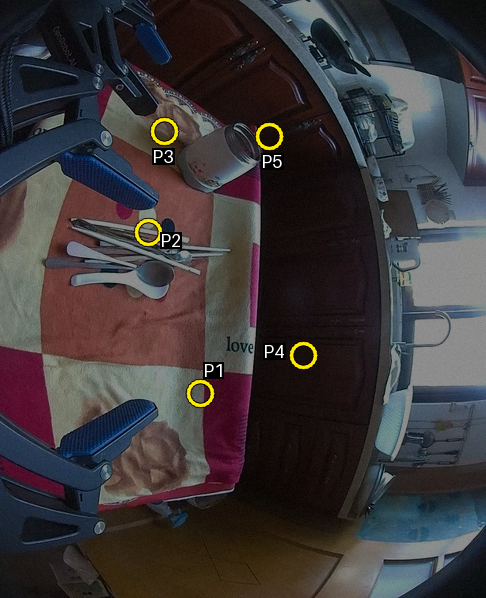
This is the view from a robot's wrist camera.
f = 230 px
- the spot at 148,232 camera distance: 322 millimeters
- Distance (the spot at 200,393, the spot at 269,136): 1067 millimeters
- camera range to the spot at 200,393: 367 millimeters
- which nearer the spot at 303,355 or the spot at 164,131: the spot at 164,131
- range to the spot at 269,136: 850 millimeters
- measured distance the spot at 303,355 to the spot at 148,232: 871 millimeters
